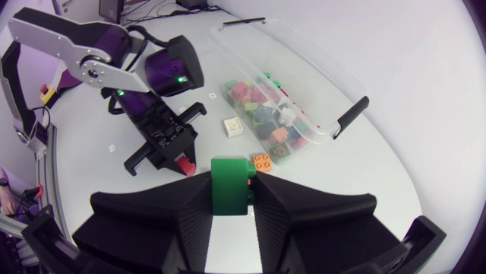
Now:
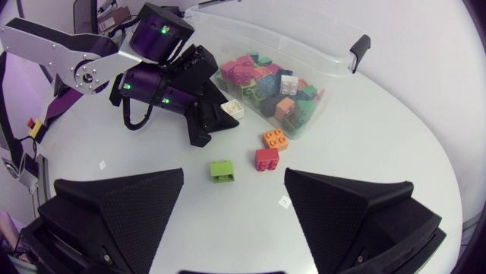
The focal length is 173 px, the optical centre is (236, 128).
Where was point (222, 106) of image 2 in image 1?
[225, 122]
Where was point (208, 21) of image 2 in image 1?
[225, 50]
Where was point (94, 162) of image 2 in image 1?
[104, 143]
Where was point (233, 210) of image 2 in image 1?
hidden
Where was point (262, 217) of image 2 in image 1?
[235, 222]
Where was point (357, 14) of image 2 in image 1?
[375, 56]
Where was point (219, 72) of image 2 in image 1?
[230, 89]
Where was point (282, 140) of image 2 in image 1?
[267, 165]
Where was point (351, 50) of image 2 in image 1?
[338, 120]
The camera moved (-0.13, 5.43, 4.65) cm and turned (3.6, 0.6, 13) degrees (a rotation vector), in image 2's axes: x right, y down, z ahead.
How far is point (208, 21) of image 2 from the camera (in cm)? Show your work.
Same point in image 1: (225, 50)
Lens distortion: too large to triangulate
Depth ≈ 21.5 cm
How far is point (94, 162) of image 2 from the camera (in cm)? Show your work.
Same point in image 1: (104, 143)
Lens distortion: too large to triangulate
Depth ≈ 27.3 cm
